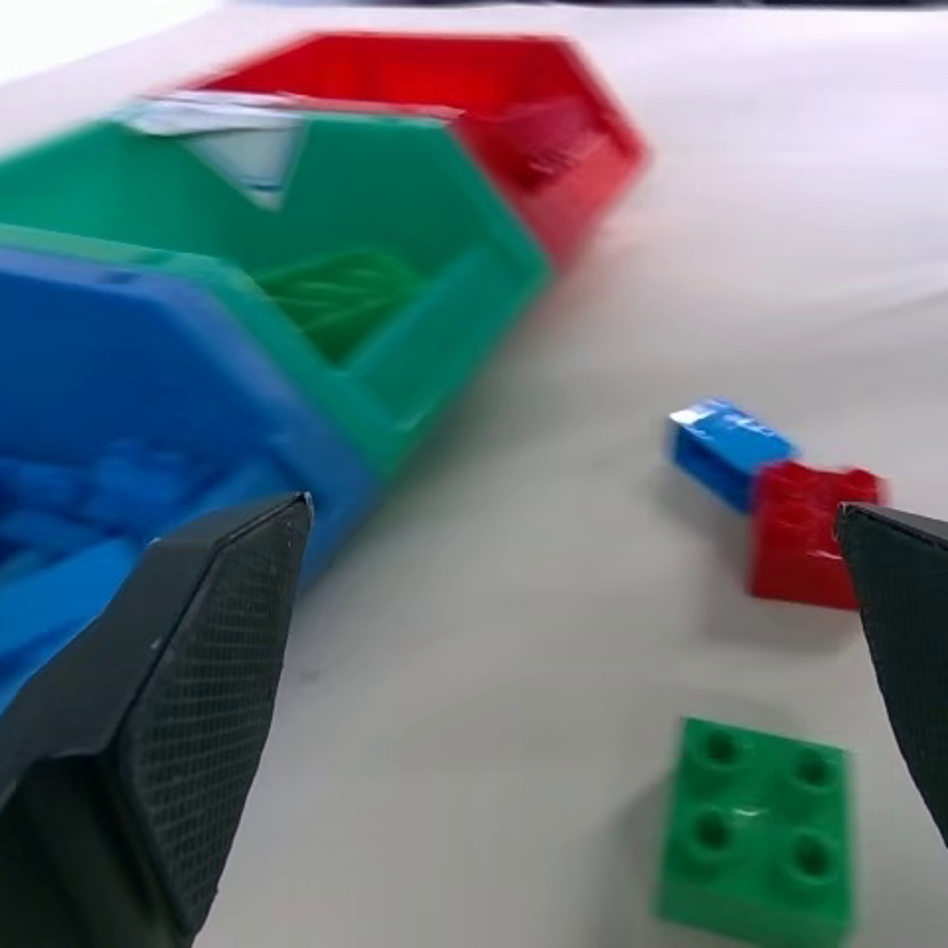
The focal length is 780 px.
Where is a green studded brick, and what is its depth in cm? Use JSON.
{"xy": [759, 828], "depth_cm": 13.6}
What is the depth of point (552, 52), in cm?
35.5
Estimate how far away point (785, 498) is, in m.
0.203
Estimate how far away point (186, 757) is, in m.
0.065
